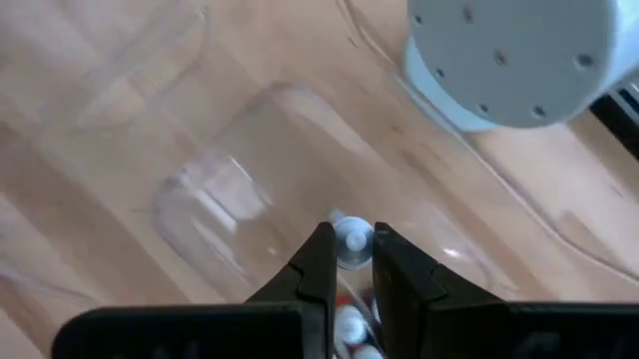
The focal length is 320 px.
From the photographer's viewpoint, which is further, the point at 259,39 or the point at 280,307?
the point at 259,39

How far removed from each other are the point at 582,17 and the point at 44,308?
1.039 feet

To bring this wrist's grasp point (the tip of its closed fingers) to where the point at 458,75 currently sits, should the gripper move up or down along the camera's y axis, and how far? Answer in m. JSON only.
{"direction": "up", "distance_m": 0.070}

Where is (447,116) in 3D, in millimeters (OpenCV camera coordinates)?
(91, -48, 240)

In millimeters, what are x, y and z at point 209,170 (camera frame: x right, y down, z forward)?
(-82, -8, 228)

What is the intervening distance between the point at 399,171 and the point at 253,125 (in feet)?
0.367

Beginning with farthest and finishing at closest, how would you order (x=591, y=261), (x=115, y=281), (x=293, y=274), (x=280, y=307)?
(x=591, y=261)
(x=115, y=281)
(x=293, y=274)
(x=280, y=307)

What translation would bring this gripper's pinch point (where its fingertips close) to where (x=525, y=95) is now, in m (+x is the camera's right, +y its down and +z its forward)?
(0.071, -0.053, 0.021)

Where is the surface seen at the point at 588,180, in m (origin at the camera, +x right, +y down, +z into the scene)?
(0.203, 0.000, 0.247)

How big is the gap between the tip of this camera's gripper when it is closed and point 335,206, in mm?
123

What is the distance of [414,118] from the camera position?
243 mm

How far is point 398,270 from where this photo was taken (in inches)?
2.83

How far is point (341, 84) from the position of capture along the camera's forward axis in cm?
24.2

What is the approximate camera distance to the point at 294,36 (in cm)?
24.3

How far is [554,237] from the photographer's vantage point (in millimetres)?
241

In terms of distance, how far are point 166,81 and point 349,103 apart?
0.440 ft

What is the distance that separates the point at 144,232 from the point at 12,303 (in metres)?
0.093

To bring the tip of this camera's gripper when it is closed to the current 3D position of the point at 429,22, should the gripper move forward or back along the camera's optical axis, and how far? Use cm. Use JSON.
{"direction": "forward", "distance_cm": 4.1}

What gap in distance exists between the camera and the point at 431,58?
16.5 centimetres

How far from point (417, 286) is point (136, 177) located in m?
0.221

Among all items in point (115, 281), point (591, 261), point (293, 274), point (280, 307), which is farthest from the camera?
point (591, 261)

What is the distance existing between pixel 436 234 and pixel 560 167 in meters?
0.112

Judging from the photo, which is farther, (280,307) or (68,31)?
(68,31)

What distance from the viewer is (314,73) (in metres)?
0.241

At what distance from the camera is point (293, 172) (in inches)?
9.15

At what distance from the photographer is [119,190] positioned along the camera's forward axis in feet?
0.731
